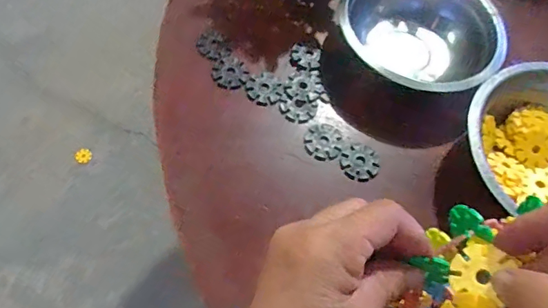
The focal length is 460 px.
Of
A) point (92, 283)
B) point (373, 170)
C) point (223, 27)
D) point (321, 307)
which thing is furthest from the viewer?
point (92, 283)

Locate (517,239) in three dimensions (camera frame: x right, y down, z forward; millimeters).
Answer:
(116, 41, 218)

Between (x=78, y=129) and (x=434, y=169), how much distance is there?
2.548ft

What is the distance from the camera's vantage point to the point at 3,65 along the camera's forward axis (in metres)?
0.98

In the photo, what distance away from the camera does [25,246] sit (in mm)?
821

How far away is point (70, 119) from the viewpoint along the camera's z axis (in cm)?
94.2

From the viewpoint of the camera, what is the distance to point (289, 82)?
391mm

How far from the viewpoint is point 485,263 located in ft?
0.75

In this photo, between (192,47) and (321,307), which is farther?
(192,47)

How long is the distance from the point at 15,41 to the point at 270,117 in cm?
88.1

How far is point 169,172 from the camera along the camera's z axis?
1.133 ft

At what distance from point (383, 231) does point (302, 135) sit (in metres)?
0.17

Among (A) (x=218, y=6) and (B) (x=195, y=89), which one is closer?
(B) (x=195, y=89)

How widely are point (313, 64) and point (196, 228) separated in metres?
0.18

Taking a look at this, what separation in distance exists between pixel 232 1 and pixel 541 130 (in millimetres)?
290

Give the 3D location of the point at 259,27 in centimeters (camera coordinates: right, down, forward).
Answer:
(-1.3, -11.5, 41.6)

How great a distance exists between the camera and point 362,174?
0.36 m

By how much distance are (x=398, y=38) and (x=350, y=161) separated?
14.9 centimetres

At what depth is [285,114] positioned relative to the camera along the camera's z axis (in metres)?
0.38

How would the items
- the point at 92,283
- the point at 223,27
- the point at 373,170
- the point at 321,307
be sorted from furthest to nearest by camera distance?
the point at 92,283, the point at 223,27, the point at 373,170, the point at 321,307

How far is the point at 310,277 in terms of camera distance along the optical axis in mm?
201

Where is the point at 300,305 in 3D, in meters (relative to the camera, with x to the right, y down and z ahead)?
(0.011, 0.066, 0.198)

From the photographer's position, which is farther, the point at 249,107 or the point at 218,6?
the point at 218,6
